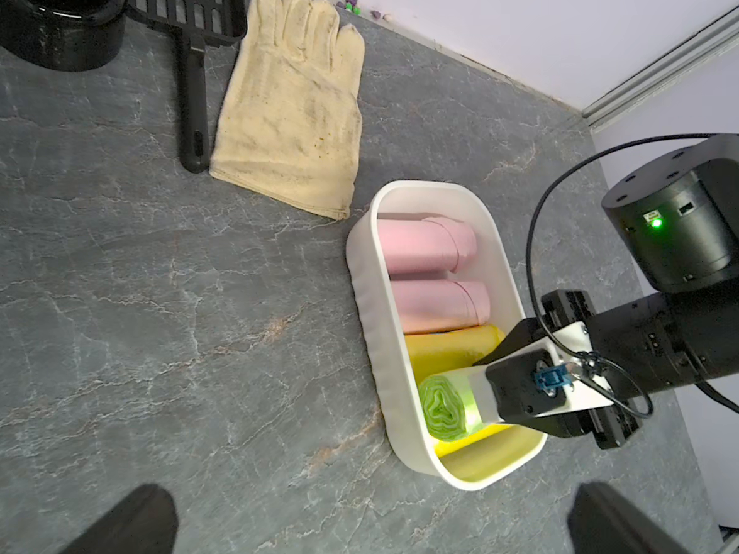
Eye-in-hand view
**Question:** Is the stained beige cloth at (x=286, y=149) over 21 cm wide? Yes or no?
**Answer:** No

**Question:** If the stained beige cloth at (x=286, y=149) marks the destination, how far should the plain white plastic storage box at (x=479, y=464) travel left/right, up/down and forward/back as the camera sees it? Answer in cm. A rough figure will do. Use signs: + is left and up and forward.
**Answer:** 17, 26, 4

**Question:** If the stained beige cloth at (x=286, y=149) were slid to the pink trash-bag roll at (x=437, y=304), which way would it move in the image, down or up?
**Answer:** down

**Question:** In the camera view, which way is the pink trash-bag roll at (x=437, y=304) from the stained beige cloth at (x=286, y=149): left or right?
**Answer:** right

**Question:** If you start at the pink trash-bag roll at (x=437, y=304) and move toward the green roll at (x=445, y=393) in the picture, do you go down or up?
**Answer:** down

